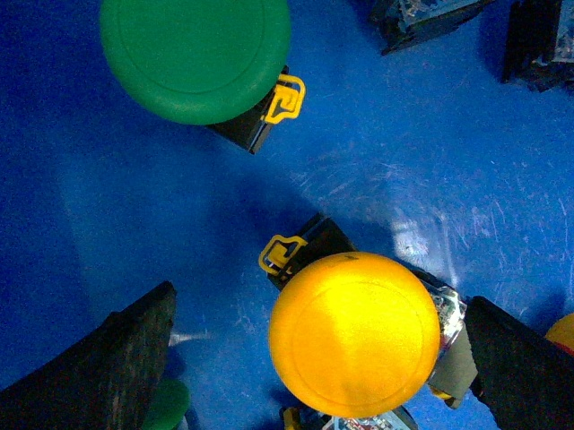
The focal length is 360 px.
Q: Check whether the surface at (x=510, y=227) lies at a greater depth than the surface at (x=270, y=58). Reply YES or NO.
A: YES
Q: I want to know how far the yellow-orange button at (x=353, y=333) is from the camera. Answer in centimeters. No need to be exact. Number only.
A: 8
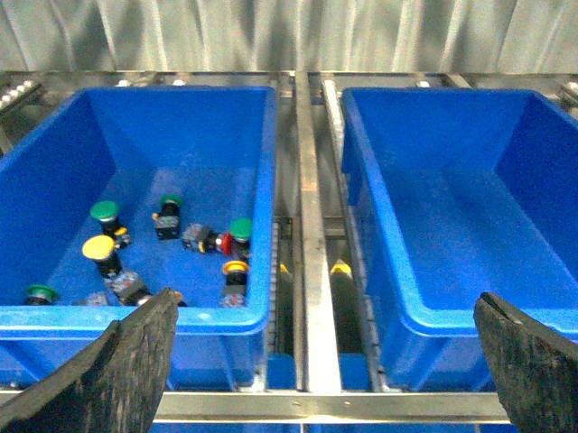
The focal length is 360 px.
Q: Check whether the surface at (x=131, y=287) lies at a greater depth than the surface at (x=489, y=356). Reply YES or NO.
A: YES
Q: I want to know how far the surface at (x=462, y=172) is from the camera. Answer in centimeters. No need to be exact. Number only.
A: 74
